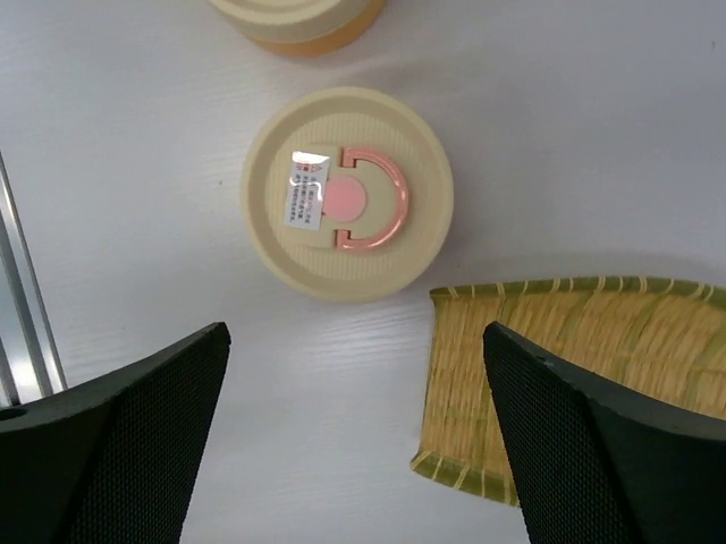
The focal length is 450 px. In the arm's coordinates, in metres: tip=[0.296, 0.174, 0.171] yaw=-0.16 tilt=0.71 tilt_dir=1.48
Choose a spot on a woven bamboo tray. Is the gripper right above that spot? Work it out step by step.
Woven bamboo tray: at (649, 333)
Where the gripper would land: (364, 283)
Error right in the picture ≈ 0.184 m
Error up in the picture ≈ -0.037 m
Picture right, in the arm's axes = (cos(yaw), sin(yaw)) = (cos(-0.16), sin(-0.16)) = (0.987, -0.159)
Picture up, in the arm's axes = (-sin(yaw), cos(yaw)) = (0.159, 0.987)
Move = error right × picture right + error up × picture up = 0.184 × (0.987, -0.159) + (-0.037) × (0.159, 0.987) = (0.176, -0.066) m
Target = tip + move = (0.296, 0.174) + (0.176, -0.066) = (0.472, 0.108) m
Length of the move = √(0.176² + (-0.066)²) = 0.188 m
Lined up (within 0.02 m)? 0.188 ≥ 0.02, so no
